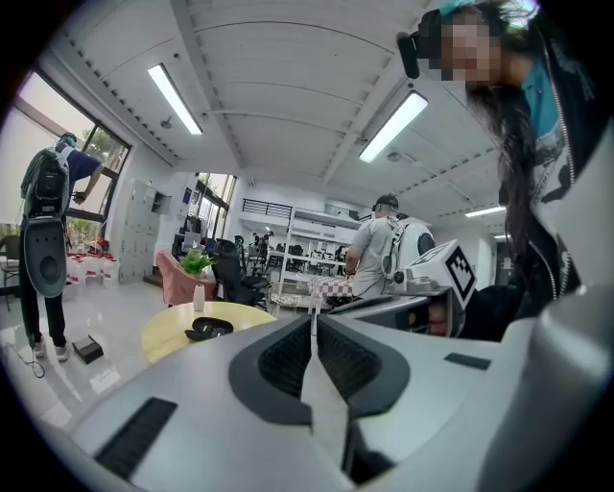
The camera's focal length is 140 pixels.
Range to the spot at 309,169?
9.7 feet

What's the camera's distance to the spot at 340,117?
5.0 feet

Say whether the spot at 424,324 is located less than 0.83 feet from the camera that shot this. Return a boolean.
true

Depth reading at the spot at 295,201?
18.0 feet

